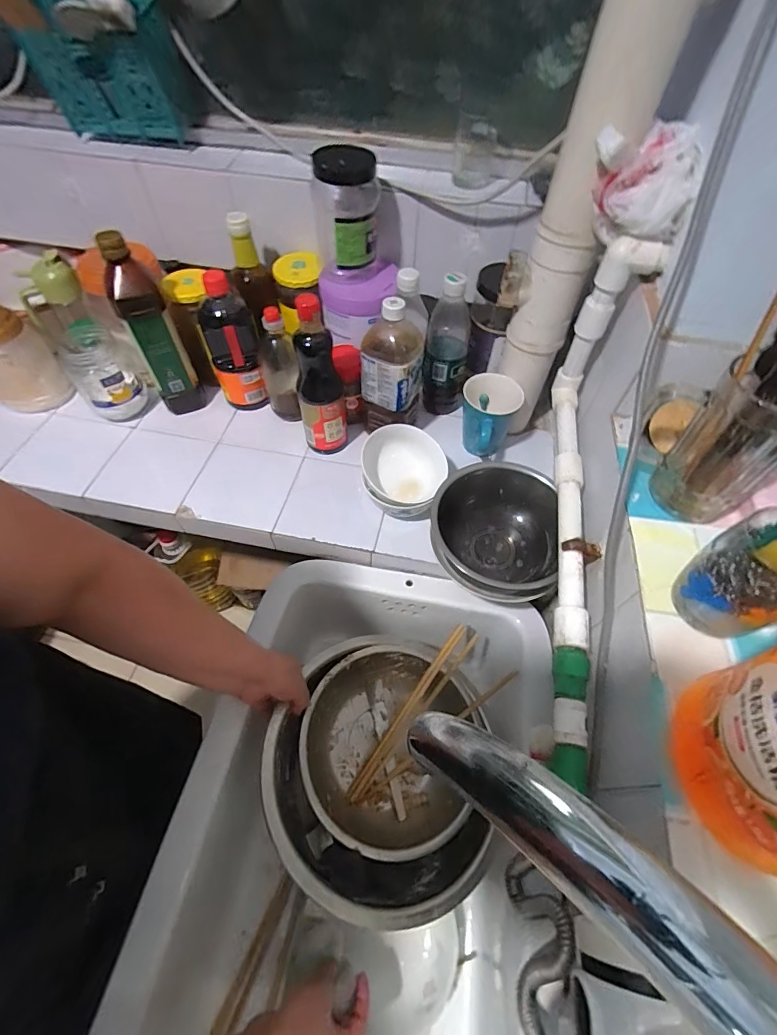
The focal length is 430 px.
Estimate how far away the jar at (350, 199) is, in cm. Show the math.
Edge pixels: (345, 144), (345, 269)
True size ≈ 17.7 cm
Size in pixels = 269 − 144 = 125 px
Depth = focal length × true size / size in pixels = 430 × 17.7 / 125 = 60.9 cm
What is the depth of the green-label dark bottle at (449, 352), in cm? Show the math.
Edge pixels: (454, 274), (439, 415)
True size ≈ 22.7 cm
Size in pixels = √((454 − 439)² + (415 − 274)²) = 142 px
Depth = focal length × true size / size in pixels = 430 × 22.7 / 142 = 68.7 cm
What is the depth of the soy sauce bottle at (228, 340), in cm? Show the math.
Edge pixels: (210, 269), (253, 410)
True size ≈ 23.6 cm
Size in pixels = √((253 − 210)² + (410 − 269)²) = 147 px
Depth = focal length × true size / size in pixels = 430 × 23.6 / 147 = 69.0 cm
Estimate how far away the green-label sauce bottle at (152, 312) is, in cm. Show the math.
Edge pixels: (101, 231), (197, 411)
True size ≈ 31.2 cm
Size in pixels = √((197 − 101)² + (411 − 231)²) = 204 px
Depth = focal length × true size / size in pixels = 430 × 31.2 / 204 = 65.8 cm
